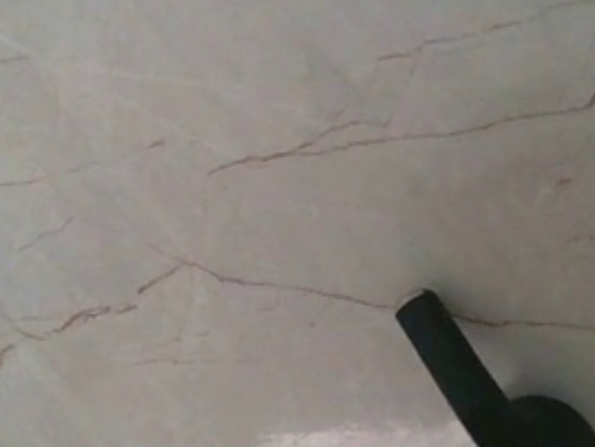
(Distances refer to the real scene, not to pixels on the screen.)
the spot at pixel column 78, row 302 ↔ the spot at pixel column 441, row 118 distance - 6.5 centimetres
the spot at pixel column 78, row 302 camera range - 13.5 centimetres
deeper of the spot at pixel column 562, row 21 and the spot at pixel column 237, row 302 - The spot at pixel column 237, row 302
the spot at pixel column 441, row 118 range from camera - 10.3 centimetres
